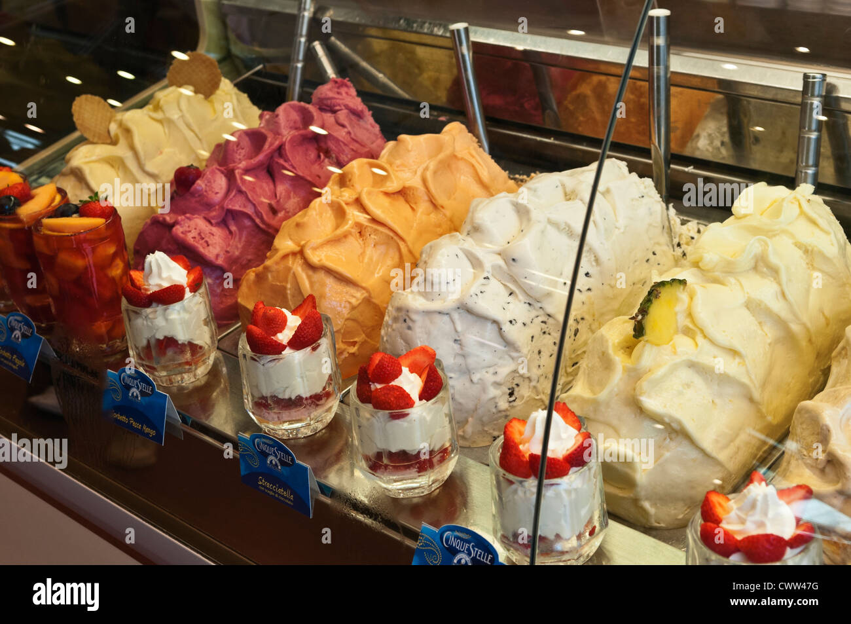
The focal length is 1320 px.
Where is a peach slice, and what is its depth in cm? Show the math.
Position in the image: (71, 224)
Opposite edges: (42, 227), (105, 221)
Size in the image = √((105 - 42)² + (227 - 221)²) = 63 px
Real size ≈ 5.7 cm
Distance from the camera = focal length · real size / size in the image = 1320 · 5.7 / 63 = 119.4 cm
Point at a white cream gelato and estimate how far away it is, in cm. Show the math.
Position in the image: (527, 288)
Opposite edges: (445, 362), (649, 181)
Size in the image = √((649 - 445)² + (362 - 181)²) = 273 px
Real size ≈ 21.3 cm
Distance from the camera = focal length · real size / size in the image = 1320 · 21.3 / 273 = 103.0 cm
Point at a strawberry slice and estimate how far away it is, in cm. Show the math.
Position in the image: (513, 450)
Opposite edges: (511, 419), (518, 476)
Size in the image = √((518 - 511)² + (476 - 419)²) = 57 px
Real size ≈ 3.8 cm
Distance from the camera = focal length · real size / size in the image = 1320 · 3.8 / 57 = 88.0 cm
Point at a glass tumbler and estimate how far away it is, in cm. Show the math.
Position in the image: (85, 283)
Opposite edges: (80, 220), (99, 351)
Size in the image = √((99 - 80)² + (351 - 220)²) = 132 px
Real size ≈ 11.9 cm
Distance from the camera = focal length · real size / size in the image = 1320 · 11.9 / 132 = 119.0 cm
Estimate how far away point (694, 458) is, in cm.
90.8
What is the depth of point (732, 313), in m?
0.936
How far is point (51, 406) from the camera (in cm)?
122.2
